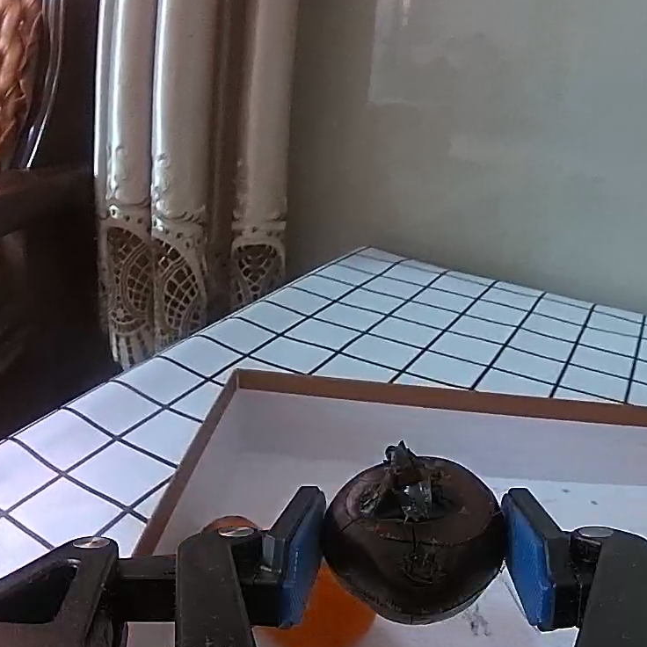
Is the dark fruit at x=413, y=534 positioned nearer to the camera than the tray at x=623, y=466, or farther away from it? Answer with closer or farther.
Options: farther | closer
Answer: closer
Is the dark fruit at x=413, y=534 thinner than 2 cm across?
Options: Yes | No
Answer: No
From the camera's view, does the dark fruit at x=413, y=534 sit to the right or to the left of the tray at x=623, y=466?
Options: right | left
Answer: left
